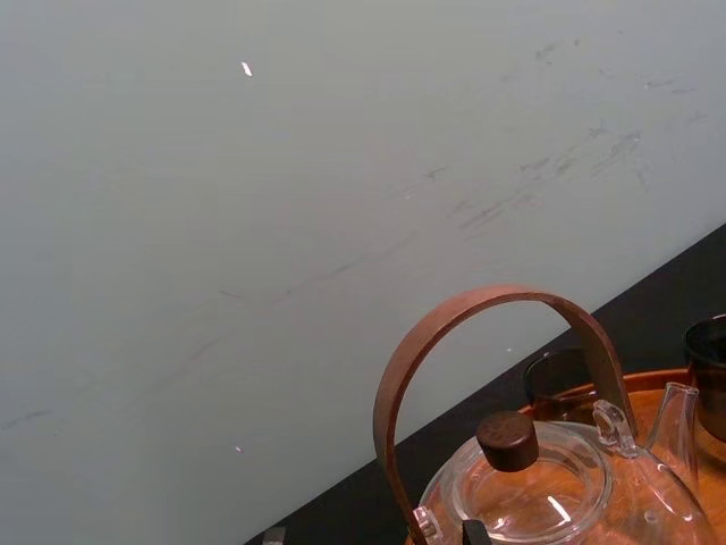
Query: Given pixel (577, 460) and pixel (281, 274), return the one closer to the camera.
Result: Pixel (577, 460)
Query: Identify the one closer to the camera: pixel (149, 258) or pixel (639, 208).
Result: Pixel (149, 258)
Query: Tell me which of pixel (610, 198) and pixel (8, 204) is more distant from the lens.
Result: Pixel (610, 198)
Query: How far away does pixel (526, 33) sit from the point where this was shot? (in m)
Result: About 0.42 m
